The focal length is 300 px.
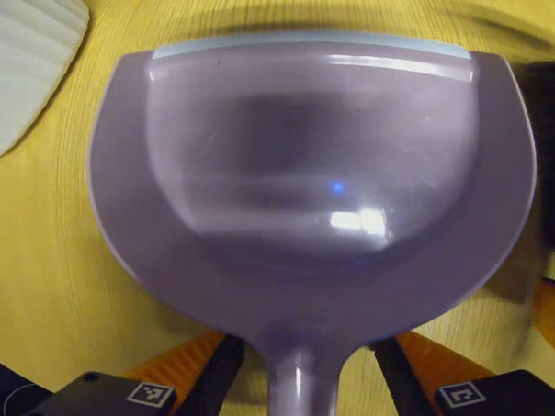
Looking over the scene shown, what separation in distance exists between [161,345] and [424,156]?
0.593 ft

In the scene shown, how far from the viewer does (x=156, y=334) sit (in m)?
0.14

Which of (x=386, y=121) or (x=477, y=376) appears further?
(x=386, y=121)

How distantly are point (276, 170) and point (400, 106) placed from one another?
0.211 ft

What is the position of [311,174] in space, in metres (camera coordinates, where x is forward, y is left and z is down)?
(0.124, -0.014, -0.017)

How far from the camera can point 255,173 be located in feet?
0.42

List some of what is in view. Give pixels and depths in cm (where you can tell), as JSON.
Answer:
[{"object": "lilac dustpan", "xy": [311, 175], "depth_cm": 12.4}, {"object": "yellow wooden tabletop", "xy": [21, 260]}]

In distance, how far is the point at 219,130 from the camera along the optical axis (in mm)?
127

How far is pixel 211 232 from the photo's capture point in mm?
129

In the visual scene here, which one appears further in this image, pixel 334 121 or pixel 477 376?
pixel 334 121

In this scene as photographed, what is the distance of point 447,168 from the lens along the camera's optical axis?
0.12 meters

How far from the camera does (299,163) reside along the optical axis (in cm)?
12.4

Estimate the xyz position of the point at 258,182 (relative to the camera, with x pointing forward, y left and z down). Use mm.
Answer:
(127, 8, -13)

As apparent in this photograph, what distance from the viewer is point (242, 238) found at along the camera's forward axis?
127mm

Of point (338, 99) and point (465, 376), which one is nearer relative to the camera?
point (465, 376)

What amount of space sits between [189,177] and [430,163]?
0.11 metres

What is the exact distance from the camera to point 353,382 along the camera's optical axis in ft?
0.44

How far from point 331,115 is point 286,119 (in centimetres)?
2.0
